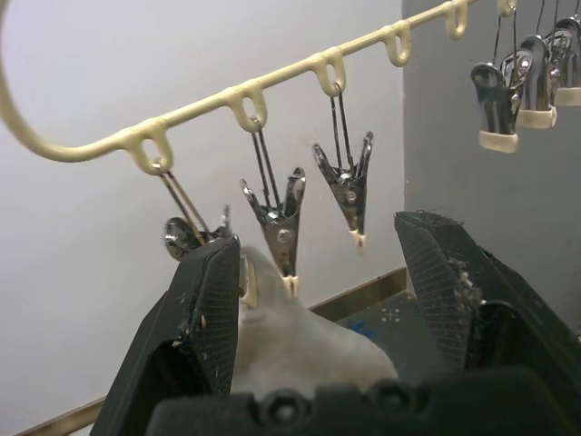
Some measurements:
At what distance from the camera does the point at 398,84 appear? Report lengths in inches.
36.4 in or so.

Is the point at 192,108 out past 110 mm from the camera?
yes

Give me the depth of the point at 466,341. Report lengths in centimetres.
The depth is 6.8 cm.

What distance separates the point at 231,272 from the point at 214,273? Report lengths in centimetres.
1.2 cm

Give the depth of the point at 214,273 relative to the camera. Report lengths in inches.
3.2 in from the camera.

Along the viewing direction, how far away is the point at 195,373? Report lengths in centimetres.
Around 6.7 cm.

